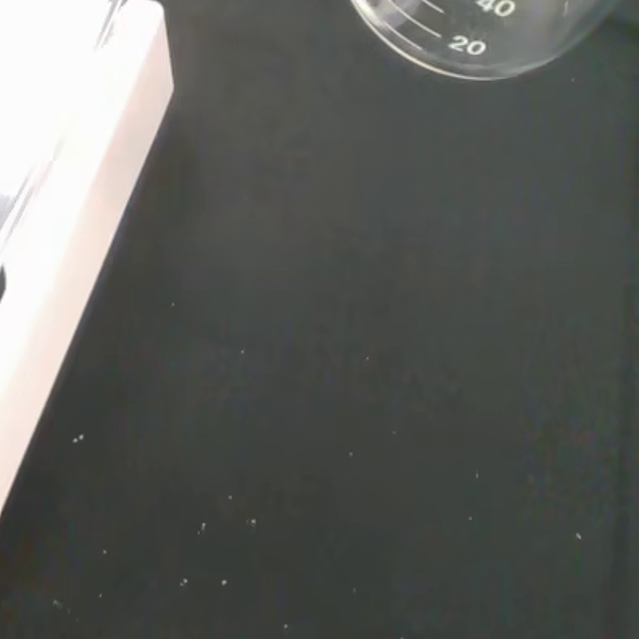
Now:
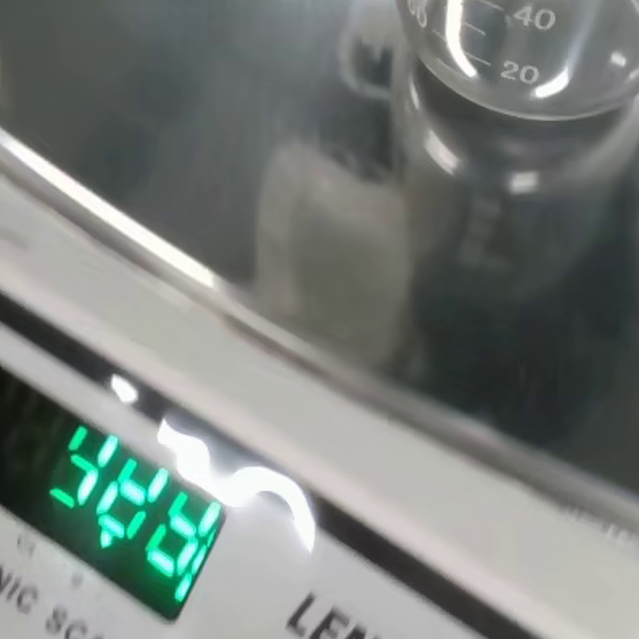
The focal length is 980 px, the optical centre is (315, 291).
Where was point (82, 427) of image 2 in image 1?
out of view
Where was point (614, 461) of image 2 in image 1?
out of view
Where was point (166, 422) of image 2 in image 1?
out of view
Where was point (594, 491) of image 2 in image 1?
out of view
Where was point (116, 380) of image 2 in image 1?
out of view
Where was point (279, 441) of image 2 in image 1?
out of view
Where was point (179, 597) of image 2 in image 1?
out of view
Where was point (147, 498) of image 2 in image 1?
out of view
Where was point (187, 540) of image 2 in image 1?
out of view
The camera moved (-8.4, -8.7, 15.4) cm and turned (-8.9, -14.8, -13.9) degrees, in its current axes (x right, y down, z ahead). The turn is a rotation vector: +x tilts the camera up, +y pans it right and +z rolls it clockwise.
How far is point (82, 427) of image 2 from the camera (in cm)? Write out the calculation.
Same point in image 1: out of view, so can't triangulate
Depth by eye ≈ 18.4 cm
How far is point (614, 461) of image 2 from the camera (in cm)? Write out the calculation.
Same point in image 1: out of view, so can't triangulate
Depth by eye ≈ 14.8 cm
